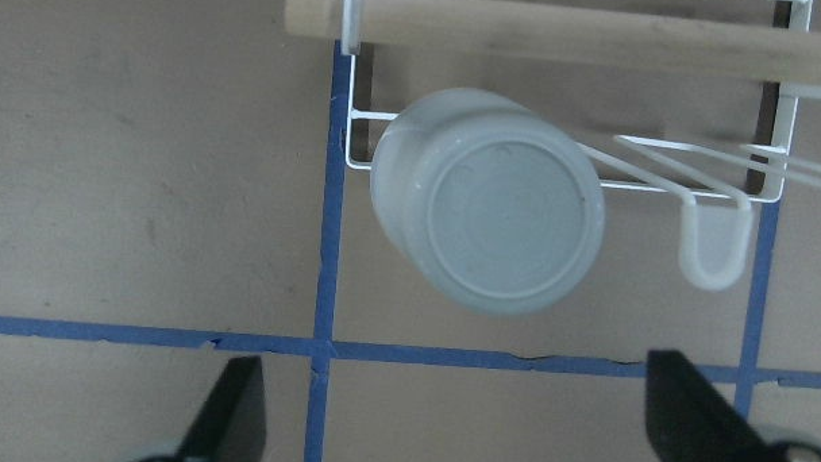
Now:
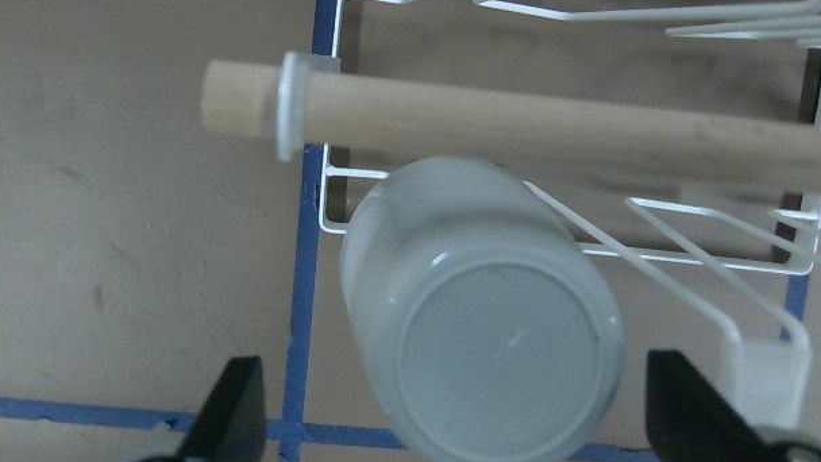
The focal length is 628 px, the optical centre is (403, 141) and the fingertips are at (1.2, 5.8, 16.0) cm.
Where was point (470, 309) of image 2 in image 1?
[483, 177]
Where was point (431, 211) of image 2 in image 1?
[450, 113]
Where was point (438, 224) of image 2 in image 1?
[456, 120]
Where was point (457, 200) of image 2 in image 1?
[471, 103]
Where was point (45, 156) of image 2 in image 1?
[102, 105]
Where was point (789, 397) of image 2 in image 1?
[735, 252]
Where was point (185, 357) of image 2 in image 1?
[228, 283]
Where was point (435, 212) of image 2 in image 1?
[453, 113]
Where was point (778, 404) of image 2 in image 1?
[725, 256]
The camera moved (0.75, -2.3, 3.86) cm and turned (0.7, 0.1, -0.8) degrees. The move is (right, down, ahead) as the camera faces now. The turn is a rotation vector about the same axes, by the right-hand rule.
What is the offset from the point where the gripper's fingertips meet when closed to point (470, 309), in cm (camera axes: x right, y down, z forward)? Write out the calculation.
Match in image 1: (483, 177)
Lens distortion: small
Corrected for the turn = (483, 177) rotated by (-0.7, -0.1, 0.8) degrees = (481, 186)
Disparity in y = 186 − 309 = -123 px
Pixels from centre = 186 − 141 = 45 px
Depth = (focal length × move down − pixels from centre × move ahead) / disparity = (628 × (-2.3) − 45 × 3.86) / (-123) = (-1444.4 − 173.7) / (-123) = -1618.1 / (-123) = 13.2 cm
Right of the camera = (x − centre x) × depth / focal length = (470 − 403) × 13.2 / 628 = 1.4 cm
Down from the camera = (y − centre y) × depth / focal length = (309 − 141) × 13.2 / 628 = 3.5 cm
Offset = (right, down, depth) − fingertips = (1.4, 3.5, 13.2) − (1.2, 5.8, 16.0) = (0.2, -2.3, -2.8) cm
Would closing now pinch that exact spot? no
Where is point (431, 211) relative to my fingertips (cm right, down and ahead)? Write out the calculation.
Match in image 1: (450, 113)
Lens distortion: small
Corrected for the turn = (450, 113) rotated by (-0.7, -0.1, 0.8) degrees = (449, 121)
Disparity in y = 121 − 211 = -90 px
Pixels from centre = 121 − 141 = -20 px
Depth = (focal length × move down − pixels from centre × move ahead) / disparity = (628 × (-2.3) − (-20) × 3.86) / (-90) = (-1444.4 − (-77.2)) / (-90) = -1367.2 / (-90) = 15.2 cm
Right of the camera = (x − centre x) × depth / focal length = (431 − 403) × 15.2 / 628 = 0.7 cm
Down from the camera = (y − centre y) × depth / focal length = (211 − 141) × 15.2 / 628 = 1.7 cm
Offset = (right, down, depth) − fingertips = (0.7, 1.7, 15.2) − (1.2, 5.8, 16.0) = (-0.5, -4.1, -0.8) cm
Would closing now pinch that exact spot? no
